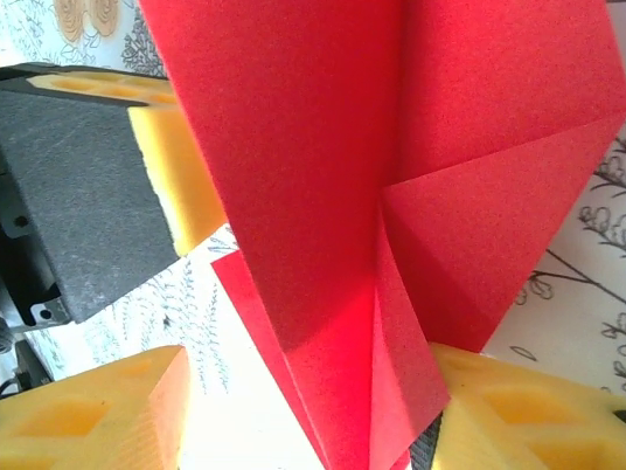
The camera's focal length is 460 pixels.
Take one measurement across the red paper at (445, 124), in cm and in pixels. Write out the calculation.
Physical span ≈ 6.4 cm
Edges: (220, 197), (620, 69)
Apparent span = sqrt((620 - 220)^2 + (197 - 69)^2) = 420 px
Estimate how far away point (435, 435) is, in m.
0.07
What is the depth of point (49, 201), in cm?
10.1
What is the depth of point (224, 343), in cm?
17.7
